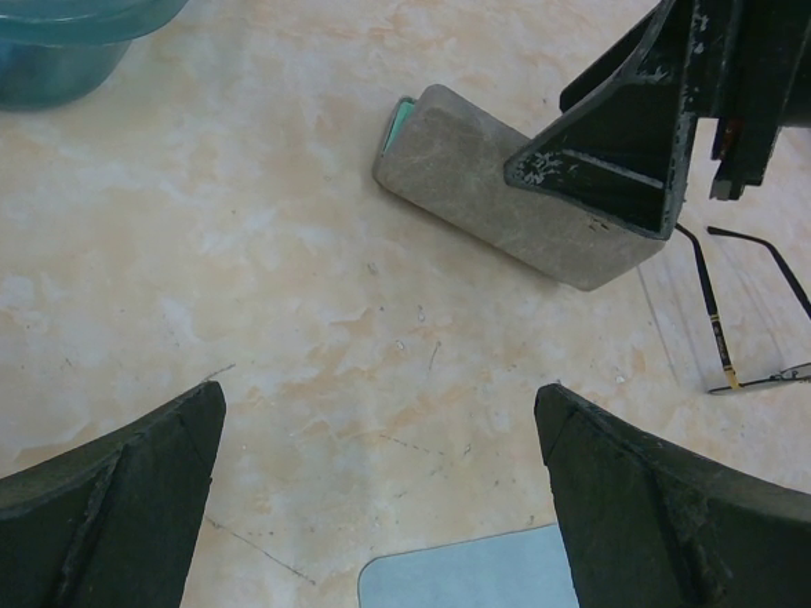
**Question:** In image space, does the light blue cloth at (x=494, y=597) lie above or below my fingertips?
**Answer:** The light blue cloth at (x=494, y=597) appears below the fingertips in the frame.

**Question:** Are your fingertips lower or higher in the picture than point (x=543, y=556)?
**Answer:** In the picture, the fingertips appear higher than point (x=543, y=556).

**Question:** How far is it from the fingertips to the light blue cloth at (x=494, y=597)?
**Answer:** That's about 18.1 centimetres.

